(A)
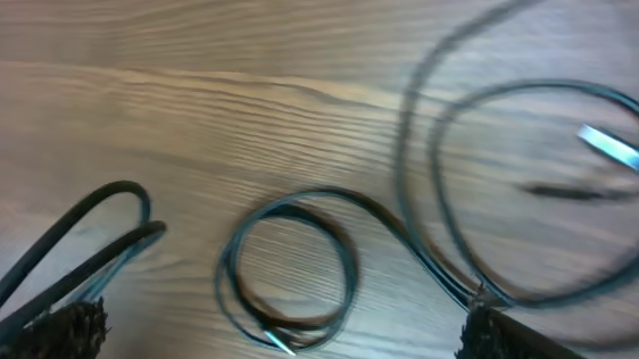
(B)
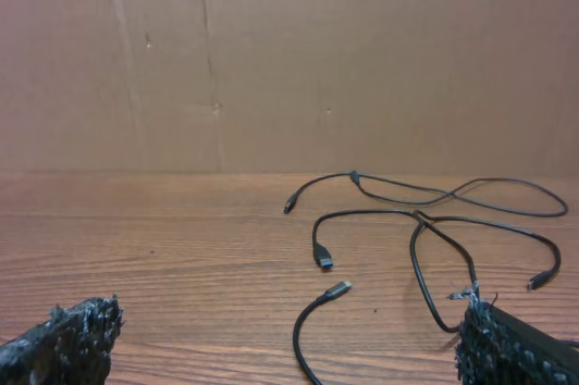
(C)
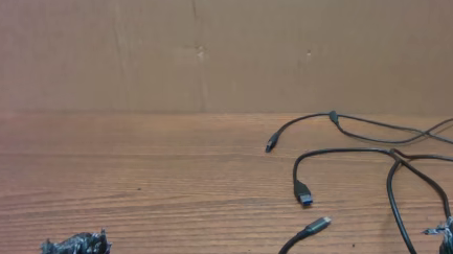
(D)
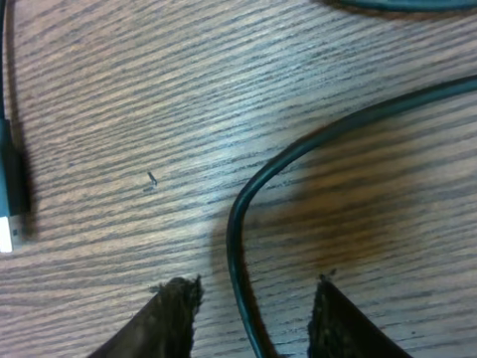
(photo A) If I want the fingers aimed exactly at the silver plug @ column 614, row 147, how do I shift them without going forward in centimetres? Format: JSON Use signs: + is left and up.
{"left_cm": -17.7, "up_cm": 0.8}

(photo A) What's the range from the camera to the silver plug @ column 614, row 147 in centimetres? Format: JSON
{"value_cm": 19.8}

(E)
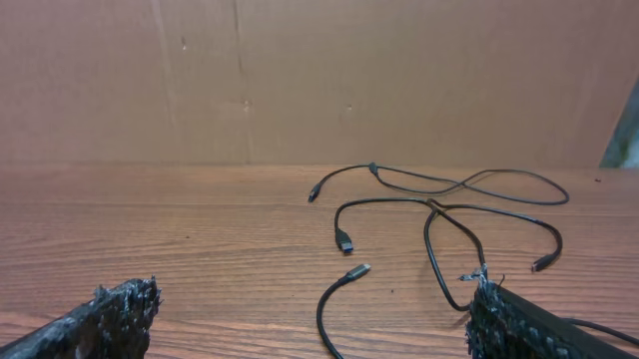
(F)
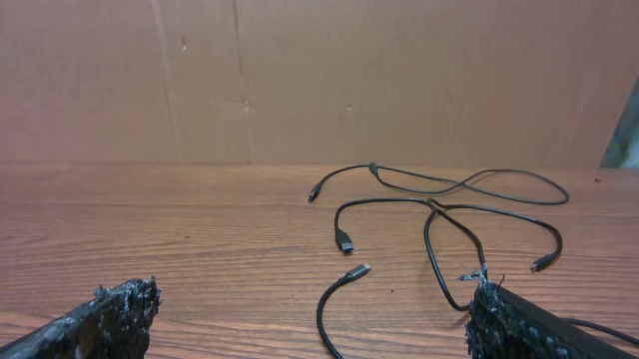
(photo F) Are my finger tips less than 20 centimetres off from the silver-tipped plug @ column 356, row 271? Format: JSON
{"value": false}

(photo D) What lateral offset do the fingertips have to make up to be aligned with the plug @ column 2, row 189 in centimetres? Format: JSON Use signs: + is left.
{"left_cm": 9.3}

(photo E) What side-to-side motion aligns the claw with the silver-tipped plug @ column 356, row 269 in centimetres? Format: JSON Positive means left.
{"left_cm": -4.3}

